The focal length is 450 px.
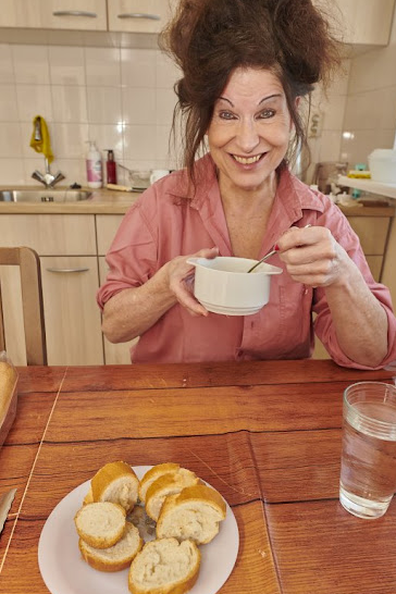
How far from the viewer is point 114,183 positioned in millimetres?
2582

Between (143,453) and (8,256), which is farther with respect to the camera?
(8,256)

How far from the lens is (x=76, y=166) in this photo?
2.58m

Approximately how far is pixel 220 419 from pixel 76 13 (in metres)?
1.97

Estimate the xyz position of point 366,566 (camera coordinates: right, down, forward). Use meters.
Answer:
(0.19, 0.30, 0.49)

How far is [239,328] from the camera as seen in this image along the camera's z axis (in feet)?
3.65

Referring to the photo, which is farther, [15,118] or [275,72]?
[15,118]

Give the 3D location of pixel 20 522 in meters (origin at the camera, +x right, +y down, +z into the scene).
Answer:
(-0.21, 0.27, 0.54)

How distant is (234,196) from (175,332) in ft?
1.24

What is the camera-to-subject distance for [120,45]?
7.80 feet

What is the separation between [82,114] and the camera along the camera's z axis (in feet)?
8.16

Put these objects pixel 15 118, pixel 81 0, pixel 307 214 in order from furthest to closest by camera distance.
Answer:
pixel 15 118 > pixel 81 0 > pixel 307 214

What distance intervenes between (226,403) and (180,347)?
0.38 metres

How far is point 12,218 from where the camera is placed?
2007mm

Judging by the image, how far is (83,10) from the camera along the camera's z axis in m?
1.98

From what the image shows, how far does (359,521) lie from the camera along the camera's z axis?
1.82ft

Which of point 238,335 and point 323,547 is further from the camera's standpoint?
point 238,335

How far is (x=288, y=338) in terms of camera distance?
110cm

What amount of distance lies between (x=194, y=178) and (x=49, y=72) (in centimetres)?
174

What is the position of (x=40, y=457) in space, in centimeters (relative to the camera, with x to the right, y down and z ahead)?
(-22, 23, 64)

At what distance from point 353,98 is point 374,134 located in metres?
0.37

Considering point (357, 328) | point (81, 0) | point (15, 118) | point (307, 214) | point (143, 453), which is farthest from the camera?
point (15, 118)

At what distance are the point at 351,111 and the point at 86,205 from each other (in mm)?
1575
